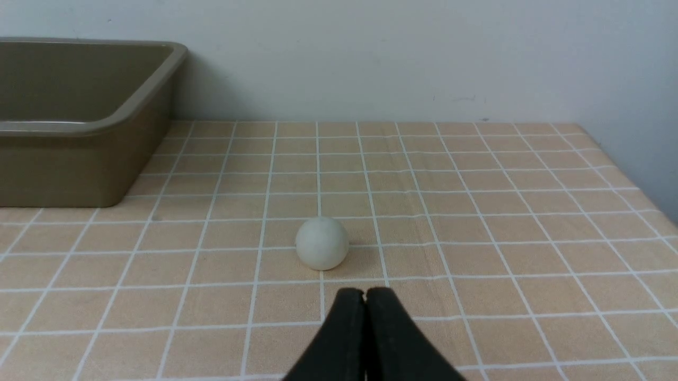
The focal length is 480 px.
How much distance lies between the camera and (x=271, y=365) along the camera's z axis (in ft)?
0.934

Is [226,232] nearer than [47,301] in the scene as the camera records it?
No

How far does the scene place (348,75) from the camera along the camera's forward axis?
0.552m

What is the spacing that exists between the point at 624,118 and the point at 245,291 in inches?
20.14

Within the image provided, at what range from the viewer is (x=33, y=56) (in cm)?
50.7

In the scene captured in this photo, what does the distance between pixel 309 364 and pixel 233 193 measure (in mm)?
379

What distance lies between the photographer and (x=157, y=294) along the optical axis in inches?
13.14

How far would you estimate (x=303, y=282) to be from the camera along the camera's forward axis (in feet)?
1.131

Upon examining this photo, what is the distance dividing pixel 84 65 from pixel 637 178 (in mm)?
686

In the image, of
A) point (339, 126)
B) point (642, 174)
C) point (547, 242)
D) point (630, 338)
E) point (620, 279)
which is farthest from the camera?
point (642, 174)

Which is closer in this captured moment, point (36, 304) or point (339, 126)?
point (36, 304)

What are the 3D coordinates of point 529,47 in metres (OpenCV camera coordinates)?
(0.202, -0.170, 0.541)

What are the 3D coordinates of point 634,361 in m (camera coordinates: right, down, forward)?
(0.173, 0.099, 0.293)

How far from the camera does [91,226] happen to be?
1.303 ft

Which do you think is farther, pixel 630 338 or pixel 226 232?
pixel 226 232

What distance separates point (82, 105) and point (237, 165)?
200 millimetres

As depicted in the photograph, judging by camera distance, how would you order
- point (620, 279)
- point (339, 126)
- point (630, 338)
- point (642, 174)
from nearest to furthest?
point (630, 338) < point (620, 279) < point (339, 126) < point (642, 174)

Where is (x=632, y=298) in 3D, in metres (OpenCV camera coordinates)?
(0.199, 0.070, 0.339)

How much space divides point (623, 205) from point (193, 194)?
15.49 inches

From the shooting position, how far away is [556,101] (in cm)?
58.1

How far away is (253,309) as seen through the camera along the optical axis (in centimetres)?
32.2

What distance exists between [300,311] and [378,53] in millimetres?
329

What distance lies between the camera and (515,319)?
0.319 metres
